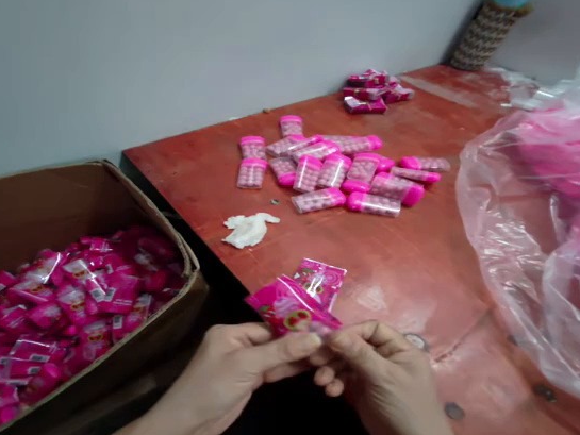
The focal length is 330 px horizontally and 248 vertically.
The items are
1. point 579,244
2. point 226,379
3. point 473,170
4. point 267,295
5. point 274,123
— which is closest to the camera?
point 226,379

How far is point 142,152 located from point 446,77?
2.324ft

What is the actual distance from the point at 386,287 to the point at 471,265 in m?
0.118

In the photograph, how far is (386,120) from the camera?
63.8 centimetres

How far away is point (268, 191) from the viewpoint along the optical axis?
47.6cm

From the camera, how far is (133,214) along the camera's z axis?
63.2 cm

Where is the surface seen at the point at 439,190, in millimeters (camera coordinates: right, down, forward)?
(221, -52, 502)

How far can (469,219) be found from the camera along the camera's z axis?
436 millimetres

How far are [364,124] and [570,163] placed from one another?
12.70 inches

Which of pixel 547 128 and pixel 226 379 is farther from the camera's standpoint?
pixel 547 128

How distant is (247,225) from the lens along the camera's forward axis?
416 millimetres

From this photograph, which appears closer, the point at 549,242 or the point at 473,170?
the point at 549,242

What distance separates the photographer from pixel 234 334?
24.9 cm

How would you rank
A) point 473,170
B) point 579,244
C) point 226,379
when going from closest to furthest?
point 226,379, point 579,244, point 473,170

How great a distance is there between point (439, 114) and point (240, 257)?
1.816ft

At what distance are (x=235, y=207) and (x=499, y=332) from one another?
0.356m

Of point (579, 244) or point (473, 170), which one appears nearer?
point (579, 244)

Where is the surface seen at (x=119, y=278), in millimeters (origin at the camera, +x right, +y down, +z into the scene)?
(-268, 128, 508)

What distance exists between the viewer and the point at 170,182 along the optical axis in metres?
0.478

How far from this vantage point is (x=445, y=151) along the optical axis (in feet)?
1.898

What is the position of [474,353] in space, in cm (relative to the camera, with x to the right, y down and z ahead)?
(18.1, 18.0, 33.2)

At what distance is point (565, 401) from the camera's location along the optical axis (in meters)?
0.310

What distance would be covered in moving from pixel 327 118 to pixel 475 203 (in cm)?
32.9
